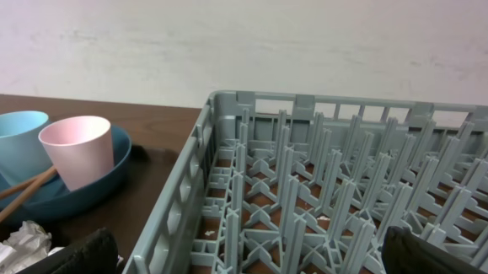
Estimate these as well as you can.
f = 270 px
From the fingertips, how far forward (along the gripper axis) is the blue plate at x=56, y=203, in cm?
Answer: The blue plate: 16 cm.
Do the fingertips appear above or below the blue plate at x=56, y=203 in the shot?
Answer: In the shot, the fingertips are below the blue plate at x=56, y=203.
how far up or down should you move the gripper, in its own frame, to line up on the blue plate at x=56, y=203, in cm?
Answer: Move 10 cm down.
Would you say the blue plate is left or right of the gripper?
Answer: Should be left.
